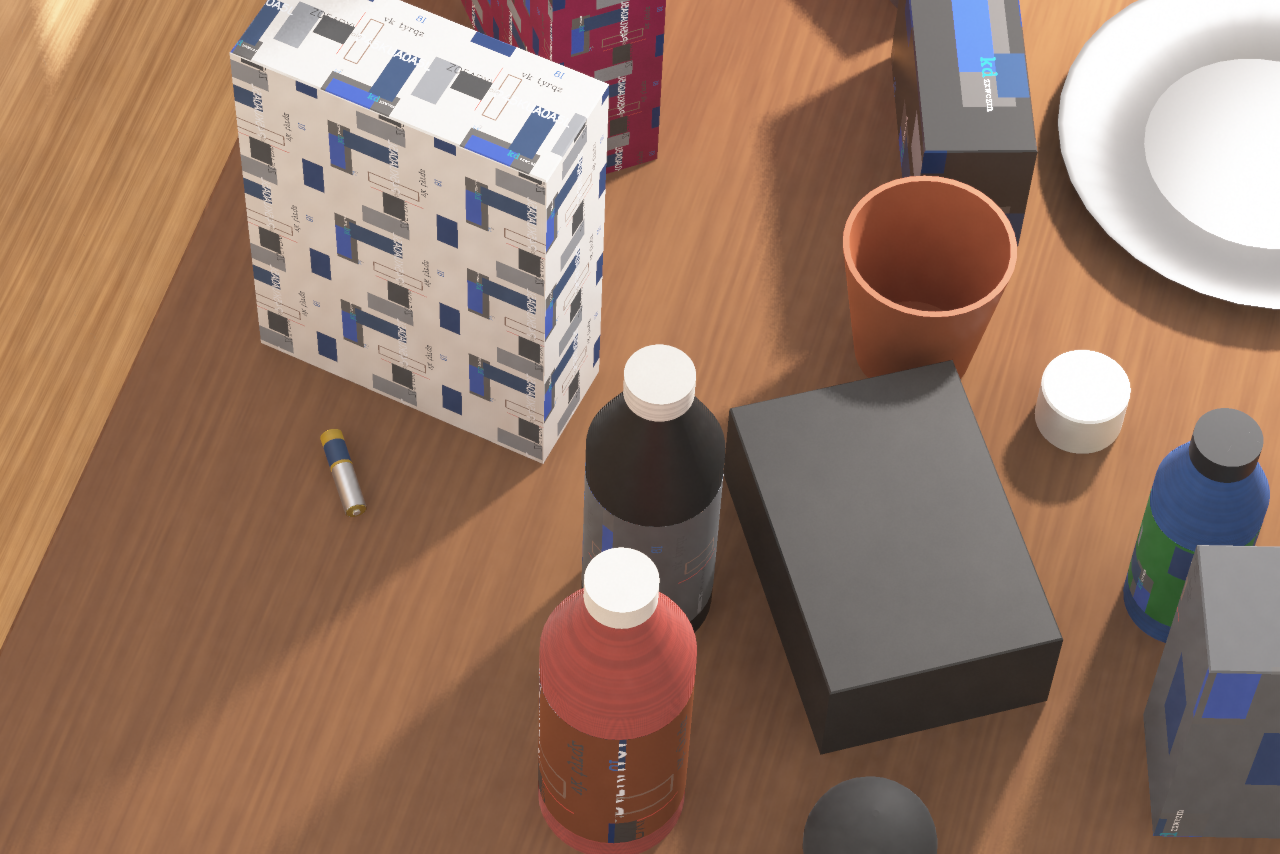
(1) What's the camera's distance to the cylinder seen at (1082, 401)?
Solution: around 162 centimeters
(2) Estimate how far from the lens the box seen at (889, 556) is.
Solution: around 154 centimeters
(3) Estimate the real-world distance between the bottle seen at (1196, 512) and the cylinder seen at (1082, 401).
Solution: around 14 centimeters
